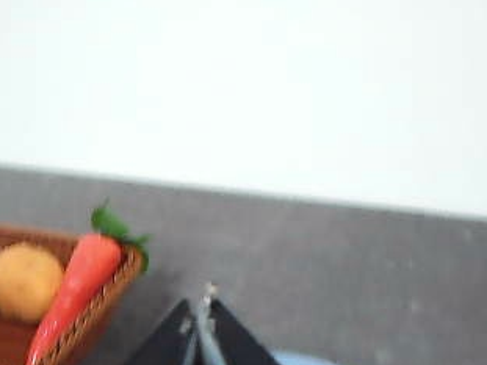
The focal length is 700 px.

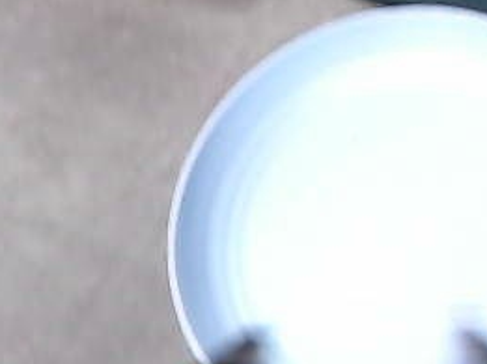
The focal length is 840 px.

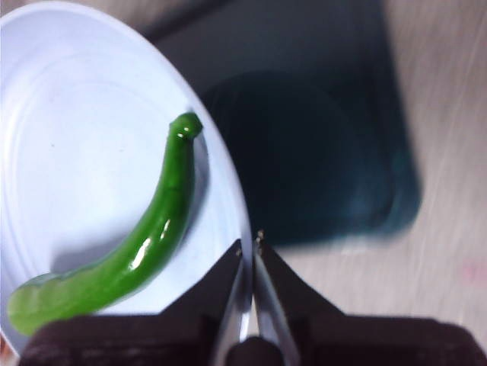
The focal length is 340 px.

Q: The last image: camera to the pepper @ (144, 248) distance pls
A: 14.1 centimetres from the camera.
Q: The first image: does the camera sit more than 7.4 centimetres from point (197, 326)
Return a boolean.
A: True
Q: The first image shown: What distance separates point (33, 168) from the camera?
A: It's roughly 95.0 centimetres from the lens.
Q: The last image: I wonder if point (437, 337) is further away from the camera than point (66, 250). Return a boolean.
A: False
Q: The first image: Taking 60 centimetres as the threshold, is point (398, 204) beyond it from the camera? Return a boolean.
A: True
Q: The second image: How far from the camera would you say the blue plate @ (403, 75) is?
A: 39.4 centimetres, roughly.
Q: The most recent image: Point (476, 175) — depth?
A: Maybe 16.0 centimetres.
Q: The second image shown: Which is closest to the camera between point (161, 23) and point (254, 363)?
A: Point (254, 363), it seems.
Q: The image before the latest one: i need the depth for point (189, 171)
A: The camera is 39.2 centimetres from point (189, 171).
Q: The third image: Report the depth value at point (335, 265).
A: 19.7 centimetres, roughly.
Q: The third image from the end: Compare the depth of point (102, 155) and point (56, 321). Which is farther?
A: Point (102, 155) is the more distant one.
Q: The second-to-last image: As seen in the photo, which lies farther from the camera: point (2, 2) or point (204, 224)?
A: That would be point (2, 2).
